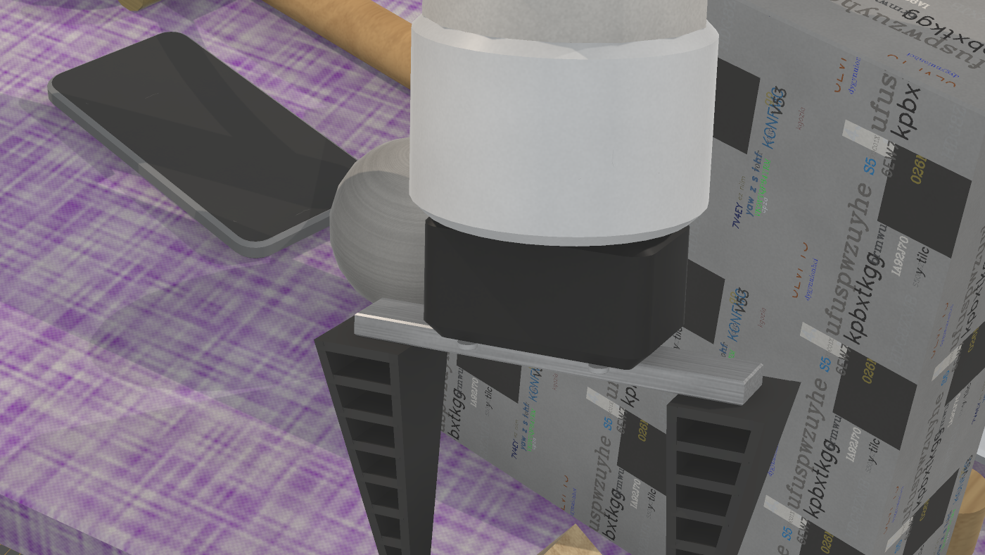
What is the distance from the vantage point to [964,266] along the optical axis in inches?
20.50

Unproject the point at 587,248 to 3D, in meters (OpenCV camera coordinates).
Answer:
(0.022, -0.007, 0.451)

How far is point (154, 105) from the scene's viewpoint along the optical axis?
2.710ft

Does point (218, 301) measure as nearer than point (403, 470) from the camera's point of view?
No

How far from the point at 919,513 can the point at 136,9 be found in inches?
17.89

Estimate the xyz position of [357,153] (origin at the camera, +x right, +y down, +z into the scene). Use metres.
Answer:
(-0.056, -0.052, 0.823)

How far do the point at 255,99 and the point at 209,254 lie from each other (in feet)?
0.31

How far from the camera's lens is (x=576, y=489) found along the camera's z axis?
660 millimetres

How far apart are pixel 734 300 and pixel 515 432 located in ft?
0.41

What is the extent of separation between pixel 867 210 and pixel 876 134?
0.02 metres

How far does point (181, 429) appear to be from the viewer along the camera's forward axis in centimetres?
69.0

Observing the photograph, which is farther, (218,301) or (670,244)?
(218,301)

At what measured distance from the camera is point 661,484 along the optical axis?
2.063ft

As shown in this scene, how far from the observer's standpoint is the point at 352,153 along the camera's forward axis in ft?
2.70

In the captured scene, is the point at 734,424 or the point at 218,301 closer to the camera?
the point at 734,424

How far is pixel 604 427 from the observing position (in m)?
0.64

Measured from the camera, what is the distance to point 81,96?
2.715 ft
